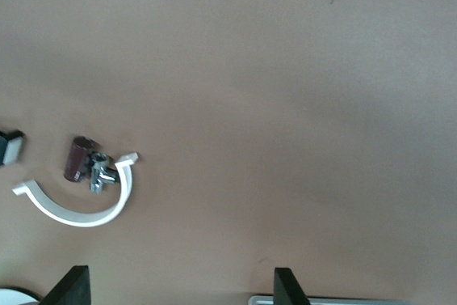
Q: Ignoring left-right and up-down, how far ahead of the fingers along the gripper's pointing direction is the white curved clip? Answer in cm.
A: roughly 32.3 centimeters
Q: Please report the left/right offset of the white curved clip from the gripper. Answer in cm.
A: left: 17.9 centimeters
